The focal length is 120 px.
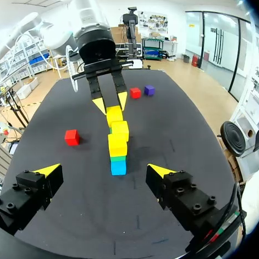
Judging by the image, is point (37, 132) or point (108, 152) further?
point (37, 132)

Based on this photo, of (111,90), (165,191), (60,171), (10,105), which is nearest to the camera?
(165,191)

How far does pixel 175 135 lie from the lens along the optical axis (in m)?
0.319

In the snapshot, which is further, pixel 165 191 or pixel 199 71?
pixel 199 71

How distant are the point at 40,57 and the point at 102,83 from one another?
14.621ft

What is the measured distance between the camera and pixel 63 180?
0.715 feet

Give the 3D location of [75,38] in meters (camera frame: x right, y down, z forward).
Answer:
(-0.120, -0.221, 0.193)

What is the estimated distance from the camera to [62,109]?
1.265 ft

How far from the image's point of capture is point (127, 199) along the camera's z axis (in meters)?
0.204

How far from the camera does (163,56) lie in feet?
11.948

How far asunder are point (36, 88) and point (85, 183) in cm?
337.9

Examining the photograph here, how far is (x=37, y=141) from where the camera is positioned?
0.927ft

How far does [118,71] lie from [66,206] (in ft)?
1.011

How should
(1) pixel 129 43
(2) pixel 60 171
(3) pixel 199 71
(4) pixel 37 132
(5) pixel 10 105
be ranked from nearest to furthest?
(2) pixel 60 171
(4) pixel 37 132
(5) pixel 10 105
(1) pixel 129 43
(3) pixel 199 71

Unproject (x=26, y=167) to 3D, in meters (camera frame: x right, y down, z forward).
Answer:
(-0.280, 0.114, 0.217)

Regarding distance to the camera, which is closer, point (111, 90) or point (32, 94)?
point (111, 90)

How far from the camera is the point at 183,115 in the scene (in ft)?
1.246

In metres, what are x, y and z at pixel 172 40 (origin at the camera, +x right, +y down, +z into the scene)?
(1.909, -3.385, 3.362)

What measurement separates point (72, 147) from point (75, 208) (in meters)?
0.163

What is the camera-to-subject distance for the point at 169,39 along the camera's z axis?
11.162 feet

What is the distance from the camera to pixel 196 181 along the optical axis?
22.5 cm

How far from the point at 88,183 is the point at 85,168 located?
38mm

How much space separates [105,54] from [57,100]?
1.181ft
